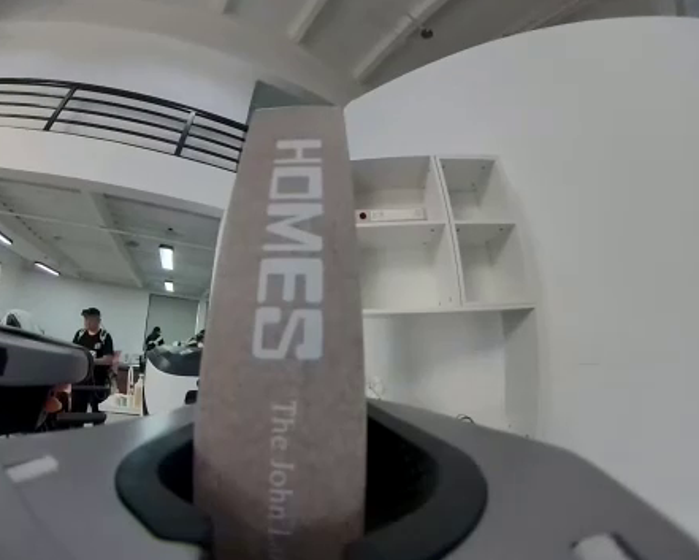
Which has the larger depth value, the spot at pixel (194, 178) or the spot at pixel (313, 391)? the spot at pixel (194, 178)
Which has the larger depth value, the spot at pixel (354, 422) or the spot at pixel (86, 202)? the spot at pixel (86, 202)
Which has the larger depth value, the spot at pixel (500, 275) or the spot at pixel (273, 324)? the spot at pixel (500, 275)
What's the depth of the spot at pixel (479, 95) in this frame? Roughly is fine. 115 cm
Work out how far the spot at pixel (194, 178) is from the spot at pixel (273, 324). Roughly is fine. 249 cm
